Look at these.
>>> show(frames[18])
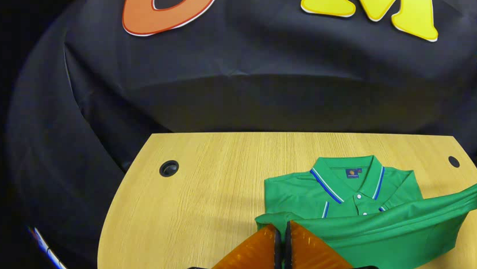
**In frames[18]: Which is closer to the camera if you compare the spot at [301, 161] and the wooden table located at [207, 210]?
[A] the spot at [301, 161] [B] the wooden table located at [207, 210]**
[B]

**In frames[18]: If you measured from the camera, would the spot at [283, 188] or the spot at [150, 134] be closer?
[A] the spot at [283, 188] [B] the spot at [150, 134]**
[A]

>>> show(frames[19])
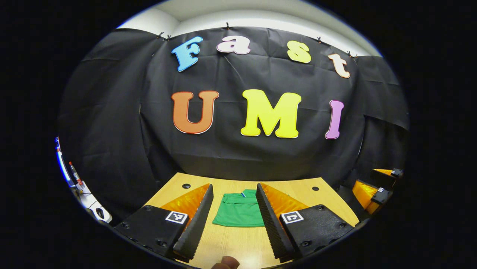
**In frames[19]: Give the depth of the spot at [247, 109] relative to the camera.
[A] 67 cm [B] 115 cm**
[A]

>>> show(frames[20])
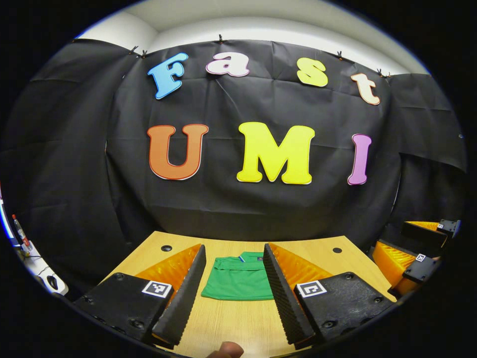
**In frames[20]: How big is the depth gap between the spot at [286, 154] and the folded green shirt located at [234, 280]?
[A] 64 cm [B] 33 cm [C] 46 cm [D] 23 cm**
[D]

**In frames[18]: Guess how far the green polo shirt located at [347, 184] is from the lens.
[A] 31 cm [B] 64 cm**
[A]

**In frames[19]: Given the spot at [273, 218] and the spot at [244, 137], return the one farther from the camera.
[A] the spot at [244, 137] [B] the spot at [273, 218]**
[A]

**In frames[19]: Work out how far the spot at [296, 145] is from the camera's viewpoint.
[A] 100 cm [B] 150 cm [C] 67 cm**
[C]

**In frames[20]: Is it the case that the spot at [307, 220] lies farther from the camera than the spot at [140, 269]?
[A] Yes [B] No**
[A]

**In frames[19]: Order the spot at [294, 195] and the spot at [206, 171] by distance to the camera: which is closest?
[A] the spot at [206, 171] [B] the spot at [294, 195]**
[B]

